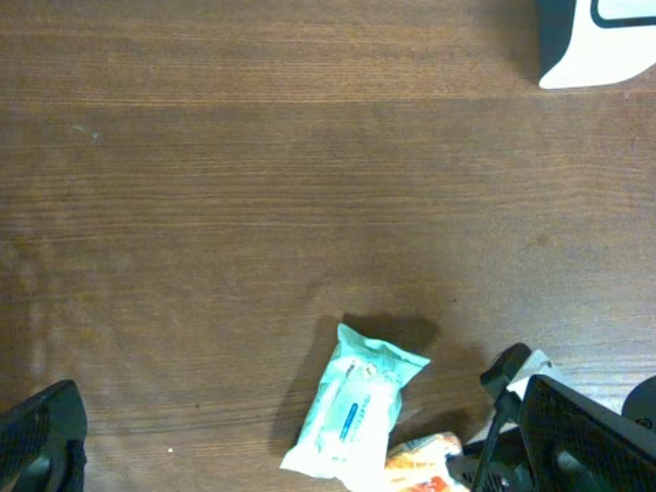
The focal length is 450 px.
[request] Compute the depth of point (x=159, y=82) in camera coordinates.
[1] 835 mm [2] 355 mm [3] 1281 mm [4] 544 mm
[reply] 2
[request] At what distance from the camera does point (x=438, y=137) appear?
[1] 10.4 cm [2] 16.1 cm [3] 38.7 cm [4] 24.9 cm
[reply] 3
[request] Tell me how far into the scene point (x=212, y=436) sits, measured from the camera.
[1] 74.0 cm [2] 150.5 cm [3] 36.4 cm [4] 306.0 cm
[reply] 3
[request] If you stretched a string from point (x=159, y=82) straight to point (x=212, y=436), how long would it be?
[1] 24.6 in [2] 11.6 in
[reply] 2
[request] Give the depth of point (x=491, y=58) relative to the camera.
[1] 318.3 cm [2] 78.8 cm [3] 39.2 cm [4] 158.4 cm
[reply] 3
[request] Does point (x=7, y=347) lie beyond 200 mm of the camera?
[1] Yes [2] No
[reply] 1
